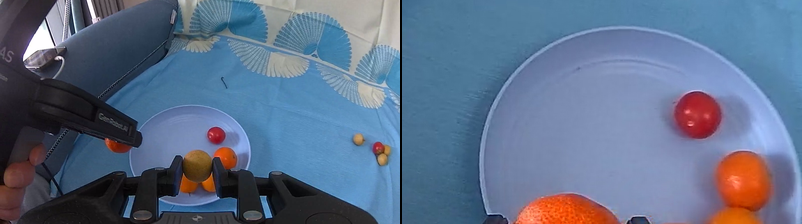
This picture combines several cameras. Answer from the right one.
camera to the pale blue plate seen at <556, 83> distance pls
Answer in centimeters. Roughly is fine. The pale blue plate seen at <556, 83> sits about 32cm away.
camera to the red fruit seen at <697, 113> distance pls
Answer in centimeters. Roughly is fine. The red fruit seen at <697, 113> sits about 31cm away.
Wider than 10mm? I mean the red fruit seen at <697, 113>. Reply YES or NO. YES
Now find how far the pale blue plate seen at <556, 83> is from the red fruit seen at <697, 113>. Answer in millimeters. I get 89mm.
